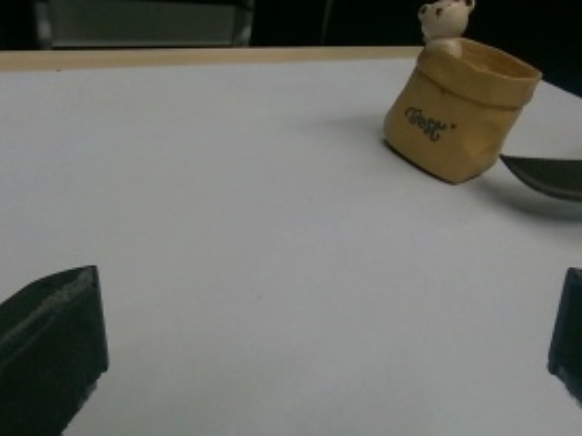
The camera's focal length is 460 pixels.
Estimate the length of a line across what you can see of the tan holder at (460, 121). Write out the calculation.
Real size ≈ 10.0 cm
Edges: (418, 168), (479, 46)
Size in the image = sqrt((479 - 418)^2 + (168 - 46)^2) = 136 px
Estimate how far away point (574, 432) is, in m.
0.180
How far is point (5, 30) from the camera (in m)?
1.227
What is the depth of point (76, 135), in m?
0.269
